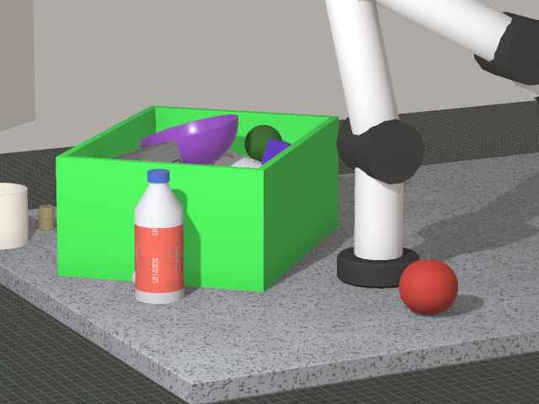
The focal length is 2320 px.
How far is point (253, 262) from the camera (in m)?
3.16
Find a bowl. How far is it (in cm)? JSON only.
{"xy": [200, 138], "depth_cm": 332.2}
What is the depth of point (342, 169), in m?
7.71
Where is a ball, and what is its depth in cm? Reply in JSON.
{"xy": [259, 140], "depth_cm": 343.1}
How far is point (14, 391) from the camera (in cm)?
535.3
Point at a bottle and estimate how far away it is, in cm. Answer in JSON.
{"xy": [158, 242], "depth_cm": 308.9}
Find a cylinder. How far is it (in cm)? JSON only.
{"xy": [46, 217], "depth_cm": 350.3}
